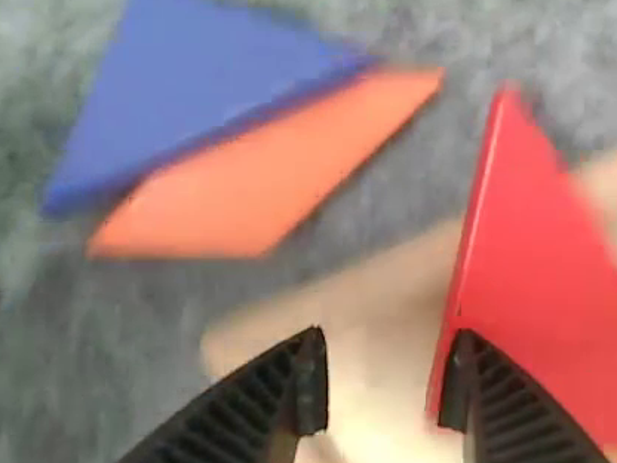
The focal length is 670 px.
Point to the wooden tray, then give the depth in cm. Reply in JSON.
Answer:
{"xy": [353, 291], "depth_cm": 14.6}

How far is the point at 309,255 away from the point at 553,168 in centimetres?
5.4

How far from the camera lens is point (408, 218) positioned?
145mm

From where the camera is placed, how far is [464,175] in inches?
5.58

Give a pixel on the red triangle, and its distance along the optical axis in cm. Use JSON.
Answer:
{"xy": [559, 291], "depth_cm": 13.4}

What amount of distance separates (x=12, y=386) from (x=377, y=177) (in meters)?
0.095

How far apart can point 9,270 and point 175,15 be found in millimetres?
68

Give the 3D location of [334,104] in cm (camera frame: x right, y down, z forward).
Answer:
(0.5, -2.4, 12.9)

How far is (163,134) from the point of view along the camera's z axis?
124mm

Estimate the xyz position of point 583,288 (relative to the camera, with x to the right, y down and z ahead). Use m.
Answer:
(0.056, 0.012, 0.133)

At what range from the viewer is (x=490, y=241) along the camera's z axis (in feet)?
0.429

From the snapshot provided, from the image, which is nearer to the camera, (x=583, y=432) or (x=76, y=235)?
(x=583, y=432)

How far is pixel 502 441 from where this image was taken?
0.095 m

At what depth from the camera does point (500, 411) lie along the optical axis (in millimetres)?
102

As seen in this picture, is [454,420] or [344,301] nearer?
[454,420]

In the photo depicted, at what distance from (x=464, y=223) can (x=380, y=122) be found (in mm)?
27

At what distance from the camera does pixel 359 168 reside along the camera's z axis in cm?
14.2

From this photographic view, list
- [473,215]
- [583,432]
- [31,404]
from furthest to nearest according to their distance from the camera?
[31,404] > [473,215] > [583,432]

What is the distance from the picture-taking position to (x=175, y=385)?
15.7cm
